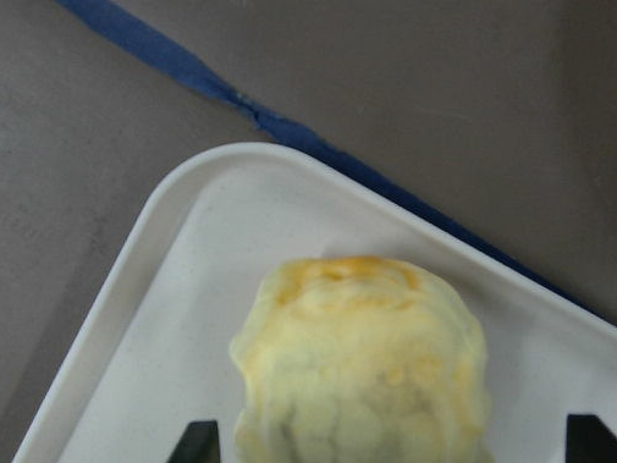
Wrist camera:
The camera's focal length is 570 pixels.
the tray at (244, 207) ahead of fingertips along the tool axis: 20 millimetres
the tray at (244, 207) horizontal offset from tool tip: 43 millimetres left
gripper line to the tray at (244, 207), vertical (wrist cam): 61 millimetres up
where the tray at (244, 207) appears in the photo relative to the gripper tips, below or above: above
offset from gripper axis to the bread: 9 millimetres left and 28 millimetres up
